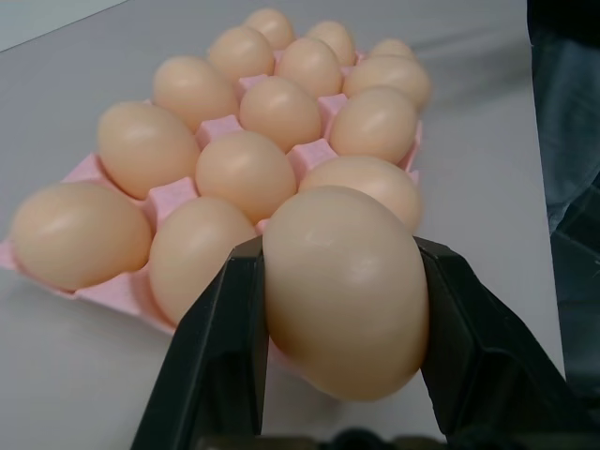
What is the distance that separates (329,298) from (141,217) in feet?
0.287

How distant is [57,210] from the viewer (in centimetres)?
11.4

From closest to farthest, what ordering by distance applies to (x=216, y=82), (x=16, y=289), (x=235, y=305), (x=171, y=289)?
1. (x=235, y=305)
2. (x=171, y=289)
3. (x=16, y=289)
4. (x=216, y=82)

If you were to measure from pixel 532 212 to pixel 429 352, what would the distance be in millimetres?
171

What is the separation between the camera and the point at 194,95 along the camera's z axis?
170mm

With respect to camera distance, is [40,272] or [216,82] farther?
[216,82]

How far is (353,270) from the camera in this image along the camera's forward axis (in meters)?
0.075

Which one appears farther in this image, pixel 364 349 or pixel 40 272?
pixel 40 272

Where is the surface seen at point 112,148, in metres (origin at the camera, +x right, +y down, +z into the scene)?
(-0.071, -0.030, 0.138)

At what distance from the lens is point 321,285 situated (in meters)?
0.075

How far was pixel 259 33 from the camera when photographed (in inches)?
8.53

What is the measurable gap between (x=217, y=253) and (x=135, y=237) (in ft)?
0.118

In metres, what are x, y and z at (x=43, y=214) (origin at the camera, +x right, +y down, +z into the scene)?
(-0.079, -0.004, 0.112)

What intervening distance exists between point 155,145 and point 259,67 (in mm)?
91

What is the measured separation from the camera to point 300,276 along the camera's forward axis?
7.7 cm

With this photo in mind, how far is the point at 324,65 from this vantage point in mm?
199

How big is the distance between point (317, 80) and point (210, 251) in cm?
12.8

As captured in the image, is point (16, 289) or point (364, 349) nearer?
point (364, 349)

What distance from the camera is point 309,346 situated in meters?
0.078

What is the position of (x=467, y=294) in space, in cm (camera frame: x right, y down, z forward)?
(3.2, 1.3, 7.0)

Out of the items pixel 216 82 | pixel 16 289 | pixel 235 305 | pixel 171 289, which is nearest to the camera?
pixel 235 305

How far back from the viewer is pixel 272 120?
0.159 m

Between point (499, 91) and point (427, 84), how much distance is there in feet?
0.487
